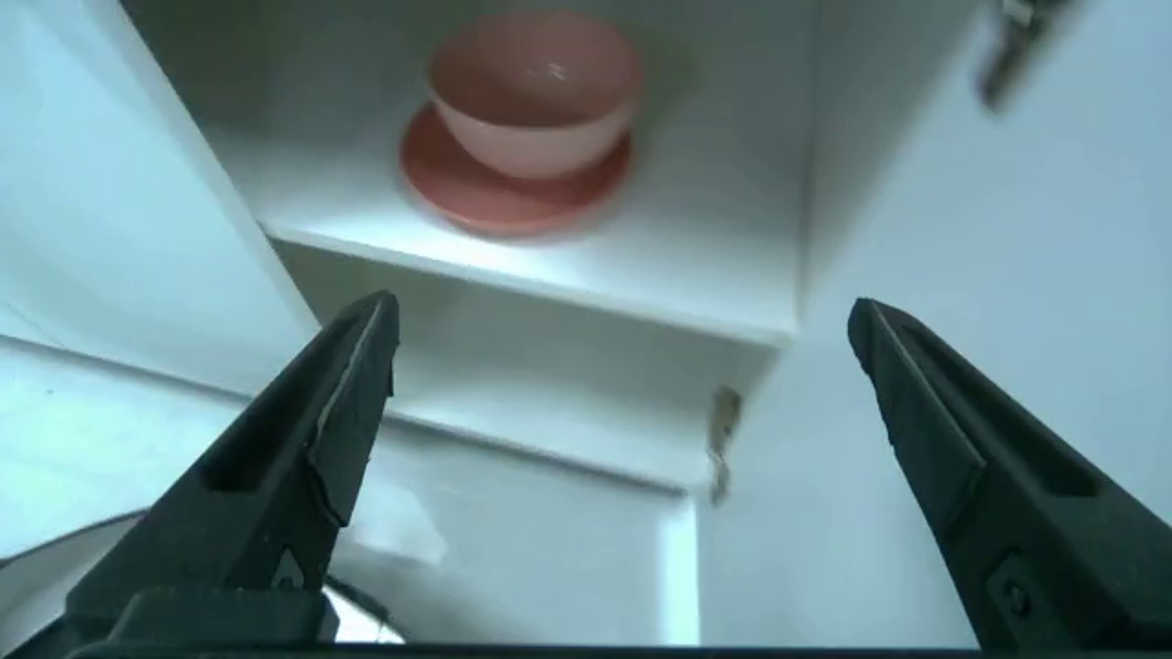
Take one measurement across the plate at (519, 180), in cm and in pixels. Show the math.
Physical size ≈ 15.7 cm
Opposite edges: (400, 159), (609, 196)
Size in the image = √((609 − 400)² + (196 − 159)²) = 212 px
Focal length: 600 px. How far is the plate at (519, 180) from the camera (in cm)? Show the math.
Distance = focal length × physical size / size in the image = 600 × 15.7 / 212 = 44.4 cm
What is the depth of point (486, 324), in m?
0.71
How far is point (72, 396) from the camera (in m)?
0.79
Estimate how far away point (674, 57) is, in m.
0.55
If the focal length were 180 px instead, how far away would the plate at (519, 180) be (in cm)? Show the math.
Distance = focal length × physical size / size in the image = 180 × 15.7 / 212 = 13.3 cm
